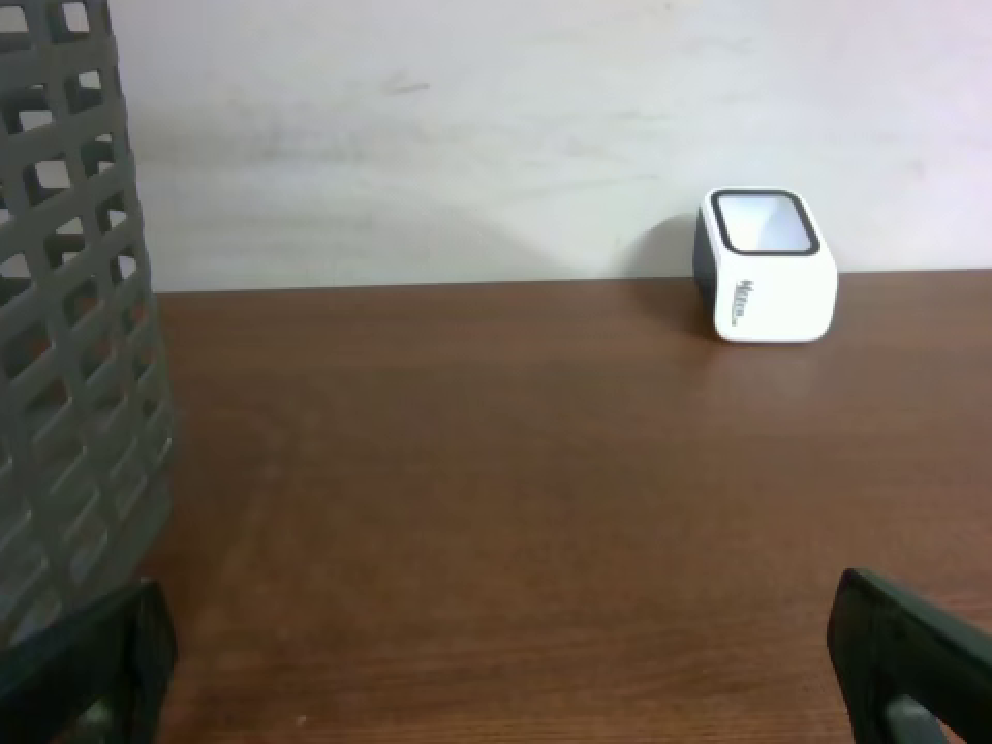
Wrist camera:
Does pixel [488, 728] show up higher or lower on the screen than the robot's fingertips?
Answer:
lower
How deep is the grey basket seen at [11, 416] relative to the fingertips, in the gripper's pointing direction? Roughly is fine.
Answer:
12cm
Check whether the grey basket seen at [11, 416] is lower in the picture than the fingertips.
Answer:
no
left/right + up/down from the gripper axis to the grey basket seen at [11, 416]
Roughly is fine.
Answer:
left by 16cm, down by 4cm
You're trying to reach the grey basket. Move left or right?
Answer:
left
